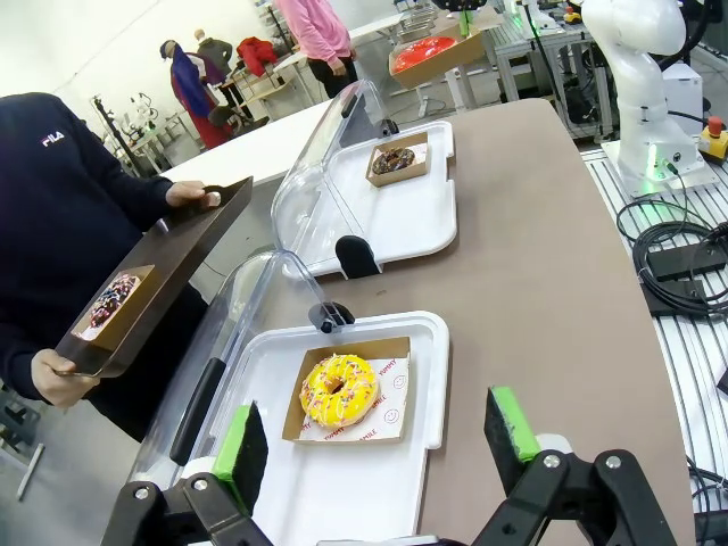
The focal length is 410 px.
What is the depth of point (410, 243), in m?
0.628
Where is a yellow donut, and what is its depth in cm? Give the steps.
Pixel: (339, 391)
Endpoints: (318, 422), (361, 358)
Span in the image = √((361 - 318)² + (422 - 358)²) = 77 px
Physical span ≈ 9.0 cm
Depth = focal length · physical span / span in the image = 410 · 9.0 / 77 = 47.9 cm
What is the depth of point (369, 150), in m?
0.956
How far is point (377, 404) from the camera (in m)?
0.452
